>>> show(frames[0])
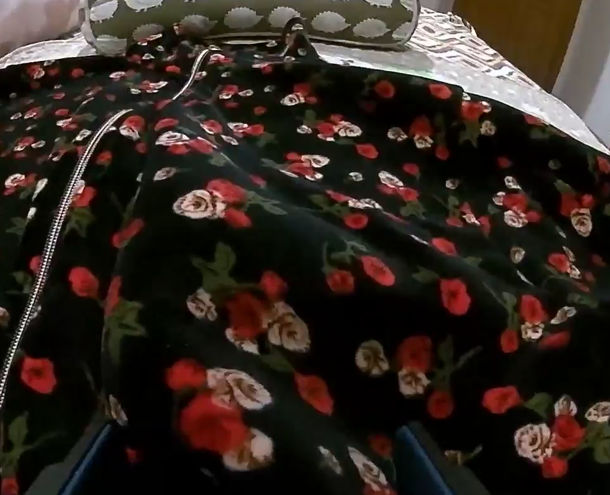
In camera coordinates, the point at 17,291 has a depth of 123 mm.
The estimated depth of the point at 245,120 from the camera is 248 mm.
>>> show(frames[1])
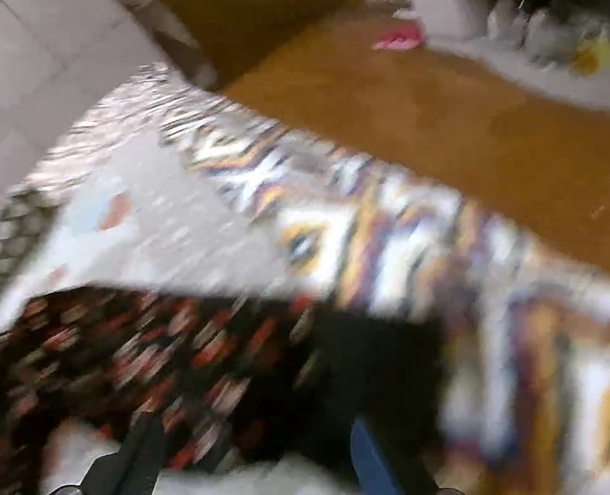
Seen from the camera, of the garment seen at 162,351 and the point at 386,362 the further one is the garment seen at 162,351.
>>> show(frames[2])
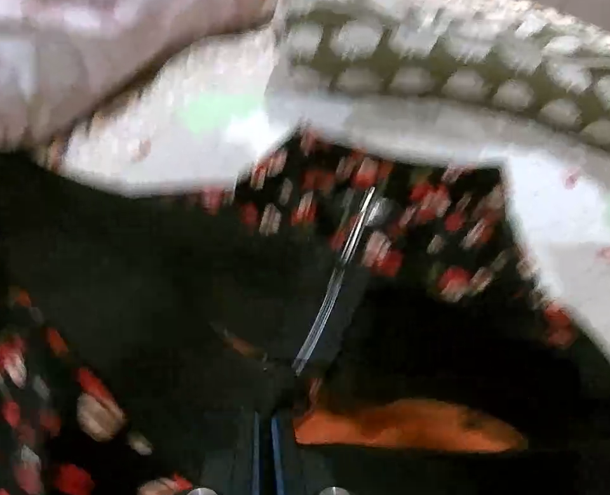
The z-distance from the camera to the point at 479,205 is 248 mm.
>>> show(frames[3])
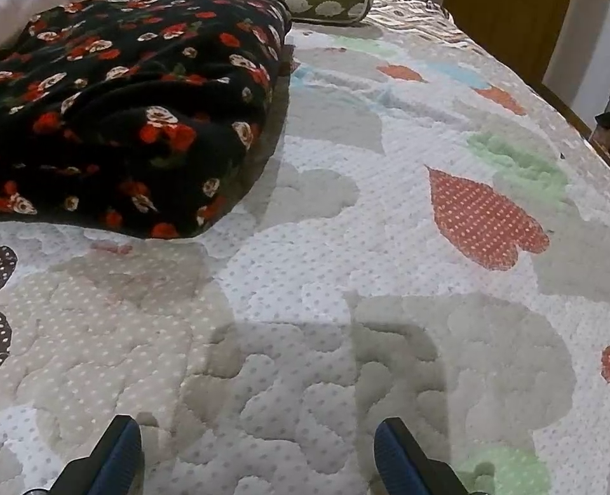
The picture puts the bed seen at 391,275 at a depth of 188 mm.
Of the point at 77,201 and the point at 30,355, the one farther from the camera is the point at 77,201.
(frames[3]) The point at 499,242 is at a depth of 226 mm.
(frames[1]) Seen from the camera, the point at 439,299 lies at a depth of 222 mm.
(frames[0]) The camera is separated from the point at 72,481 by 63 mm.
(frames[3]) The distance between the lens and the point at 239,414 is 129 mm.
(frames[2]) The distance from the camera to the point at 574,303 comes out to 222 mm.
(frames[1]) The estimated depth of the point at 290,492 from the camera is 179 mm.
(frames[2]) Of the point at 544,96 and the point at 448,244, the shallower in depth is the point at 448,244.
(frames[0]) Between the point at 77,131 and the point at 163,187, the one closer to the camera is the point at 163,187.
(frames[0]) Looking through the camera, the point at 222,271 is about 114 mm away.
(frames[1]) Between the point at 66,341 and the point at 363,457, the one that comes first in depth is the point at 363,457.
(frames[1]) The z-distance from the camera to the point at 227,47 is 2650 mm.
